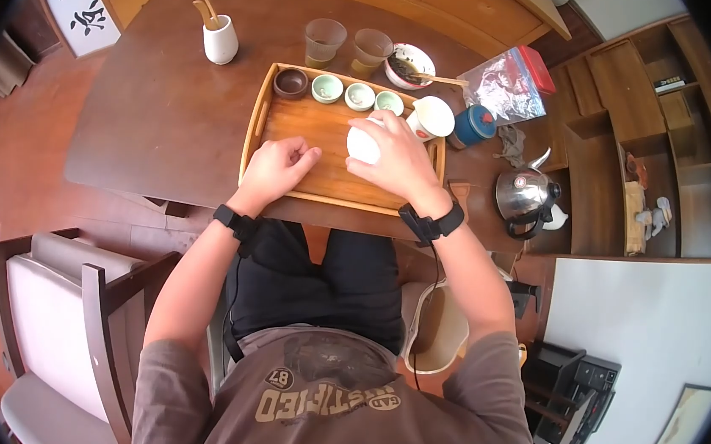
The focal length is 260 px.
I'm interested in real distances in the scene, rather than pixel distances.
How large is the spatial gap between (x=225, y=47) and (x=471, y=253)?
54.8cm

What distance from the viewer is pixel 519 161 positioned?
59.0 cm

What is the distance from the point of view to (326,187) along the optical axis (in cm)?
46.2

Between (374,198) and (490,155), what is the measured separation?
344 mm

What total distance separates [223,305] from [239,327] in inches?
4.06

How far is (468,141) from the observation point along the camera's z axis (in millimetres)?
486

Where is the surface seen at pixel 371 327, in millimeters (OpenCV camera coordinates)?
(34, 223, 520)

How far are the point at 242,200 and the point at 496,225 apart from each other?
0.560 m

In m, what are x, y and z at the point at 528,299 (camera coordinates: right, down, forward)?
(1.192, 0.524, 1.456)

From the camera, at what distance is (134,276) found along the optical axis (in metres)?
0.545

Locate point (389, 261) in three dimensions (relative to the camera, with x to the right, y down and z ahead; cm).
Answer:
(8.4, 9.5, 62.7)

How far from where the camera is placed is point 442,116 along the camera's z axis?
17.02 inches

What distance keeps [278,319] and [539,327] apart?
2.020m

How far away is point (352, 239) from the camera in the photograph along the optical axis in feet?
1.937

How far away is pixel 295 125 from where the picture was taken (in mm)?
442

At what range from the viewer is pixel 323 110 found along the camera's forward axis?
0.456m

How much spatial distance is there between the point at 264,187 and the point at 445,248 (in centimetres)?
26.5

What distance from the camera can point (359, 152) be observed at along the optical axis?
1.218ft
